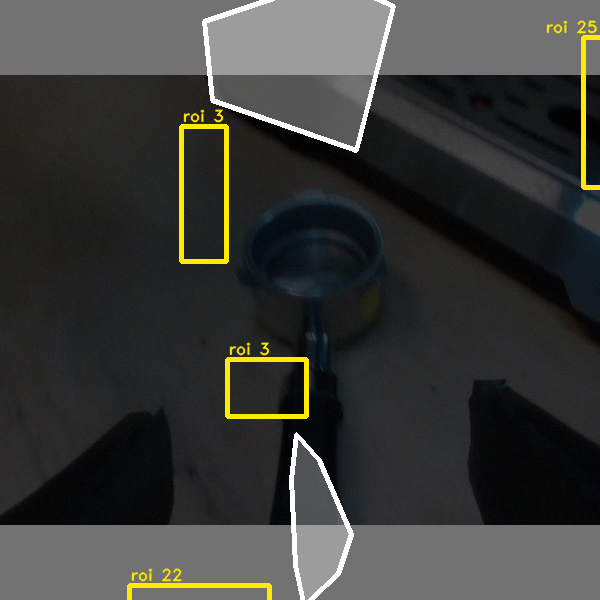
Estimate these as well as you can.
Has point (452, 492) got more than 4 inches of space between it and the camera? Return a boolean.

true

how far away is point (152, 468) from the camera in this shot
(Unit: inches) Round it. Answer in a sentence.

The depth is 4 inches.

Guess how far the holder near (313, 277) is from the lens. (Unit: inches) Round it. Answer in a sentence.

That's 10 inches.

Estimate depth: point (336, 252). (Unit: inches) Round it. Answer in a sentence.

It's about 10 inches away.

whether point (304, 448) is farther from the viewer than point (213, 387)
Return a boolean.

false

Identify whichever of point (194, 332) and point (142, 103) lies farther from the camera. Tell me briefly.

point (142, 103)

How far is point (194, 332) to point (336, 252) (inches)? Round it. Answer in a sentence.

It comes to 3 inches.

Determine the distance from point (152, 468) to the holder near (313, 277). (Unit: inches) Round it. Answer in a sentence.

They're about 6 inches apart.

